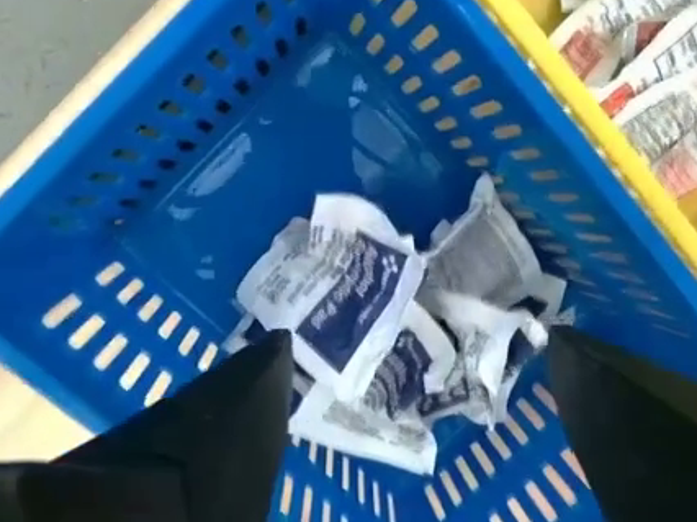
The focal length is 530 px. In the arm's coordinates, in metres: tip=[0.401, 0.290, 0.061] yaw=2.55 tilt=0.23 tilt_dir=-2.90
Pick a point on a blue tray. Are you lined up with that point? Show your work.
Blue tray: pixel (151, 182)
Going straight down, the gripper lands at: (395, 313)
Offset right in the picture ≈ -0.061 m
Offset up in the picture ≈ 0.033 m
Picture right, in the arm's axes = (cos(yaw), sin(yaw)) = (cos(2.55), sin(2.55)) = (-0.830, 0.558)
Picture up, in the arm's axes = (-sin(yaw), cos(yaw)) = (-0.558, -0.830)
Move = offset right × picture right + offset up × picture up = -0.061 × (-0.830, 0.558) + 0.033 × (-0.558, -0.830) = (0.032, -0.061) m
New position = tip + move = (0.401, 0.290) + (0.032, -0.061) = (0.433, 0.229) m
Length of the move = √(0.032² + (-0.061)²) = 0.069 m
Lined up (within 0.02 m)? 0.069 ≥ 0.02, so no
